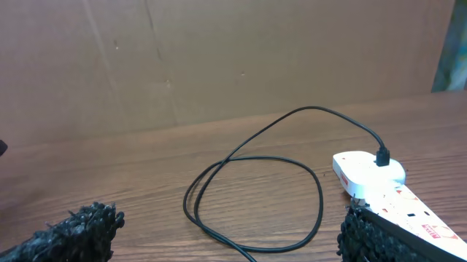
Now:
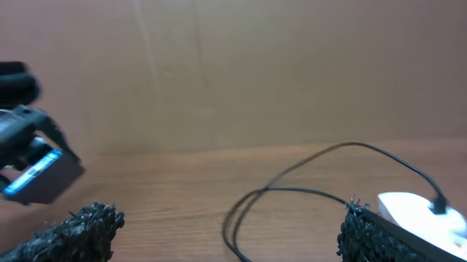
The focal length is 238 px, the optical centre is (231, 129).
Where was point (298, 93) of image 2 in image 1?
[255, 62]
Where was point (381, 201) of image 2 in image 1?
[336, 161]
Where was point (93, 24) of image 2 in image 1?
out of view
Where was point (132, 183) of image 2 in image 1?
[85, 168]
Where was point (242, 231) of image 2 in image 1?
[204, 203]
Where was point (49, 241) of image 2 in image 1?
on the gripper
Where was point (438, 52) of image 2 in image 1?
[383, 17]
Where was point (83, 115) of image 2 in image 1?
[18, 98]
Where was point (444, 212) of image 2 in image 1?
[388, 164]
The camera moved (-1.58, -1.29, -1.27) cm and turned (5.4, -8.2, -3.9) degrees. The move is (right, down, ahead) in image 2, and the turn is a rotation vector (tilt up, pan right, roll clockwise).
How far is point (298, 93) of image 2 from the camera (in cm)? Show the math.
Same point in image 1: (255, 62)
Lens distortion: small
Without the rotation = (255, 62) rotated by (-5.4, 8.2, 3.9) degrees = (293, 87)
Shift in y = 87 - 93 = -6 px, too small to triangulate
Depth ≈ 58.6 cm
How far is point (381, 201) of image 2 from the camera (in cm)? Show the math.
Same point in image 1: (336, 161)
Lens distortion: small
Without the rotation = (336, 161) rotated by (-5.4, 8.2, 3.9) degrees = (379, 197)
Shift in y = 197 - 201 = -4 px, too small to triangulate
Depth ≈ 34.6 cm
